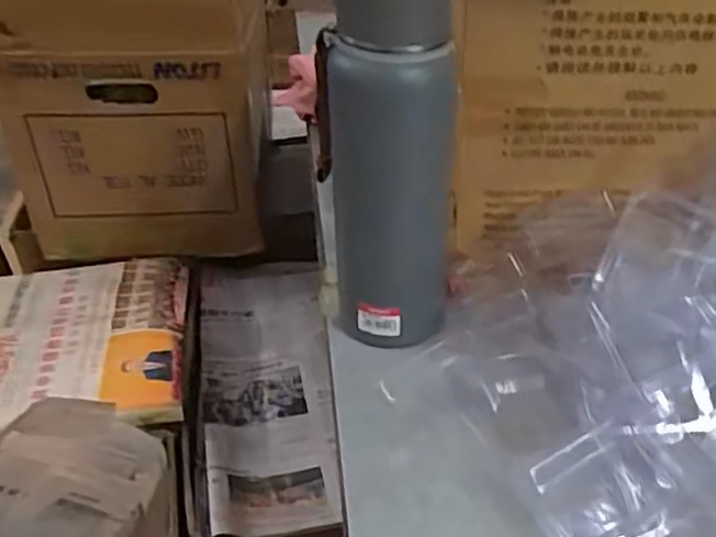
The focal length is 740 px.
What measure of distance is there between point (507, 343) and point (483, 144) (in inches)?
6.39

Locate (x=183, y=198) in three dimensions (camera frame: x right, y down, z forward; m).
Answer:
(-0.264, -0.106, 1.211)

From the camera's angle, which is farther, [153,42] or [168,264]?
[168,264]

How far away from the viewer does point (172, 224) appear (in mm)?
1229

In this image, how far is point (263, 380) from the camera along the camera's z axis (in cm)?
109.7

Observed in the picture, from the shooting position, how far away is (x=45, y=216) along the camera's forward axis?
48.26 inches

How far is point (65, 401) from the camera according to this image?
2.993 feet

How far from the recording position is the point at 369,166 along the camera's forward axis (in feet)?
1.697

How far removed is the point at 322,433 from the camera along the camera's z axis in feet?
3.274

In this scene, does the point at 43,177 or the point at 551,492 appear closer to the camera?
the point at 551,492

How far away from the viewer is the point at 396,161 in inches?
20.23

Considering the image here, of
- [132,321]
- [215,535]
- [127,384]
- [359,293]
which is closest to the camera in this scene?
[359,293]

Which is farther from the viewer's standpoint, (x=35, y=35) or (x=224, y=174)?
(x=224, y=174)

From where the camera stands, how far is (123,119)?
3.721ft

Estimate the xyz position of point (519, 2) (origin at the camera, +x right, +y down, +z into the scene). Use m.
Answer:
(0.114, -0.183, 0.516)

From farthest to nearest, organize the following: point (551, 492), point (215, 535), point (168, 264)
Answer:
1. point (168, 264)
2. point (215, 535)
3. point (551, 492)

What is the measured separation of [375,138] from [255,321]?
774 millimetres

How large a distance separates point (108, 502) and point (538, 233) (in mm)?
631

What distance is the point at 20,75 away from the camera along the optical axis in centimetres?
108.8

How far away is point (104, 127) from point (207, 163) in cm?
14.5

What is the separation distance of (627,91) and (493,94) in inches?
4.00

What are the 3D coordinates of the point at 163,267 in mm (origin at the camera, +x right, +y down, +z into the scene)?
(-299, 2, 1218)

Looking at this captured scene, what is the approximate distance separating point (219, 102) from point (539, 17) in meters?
0.688
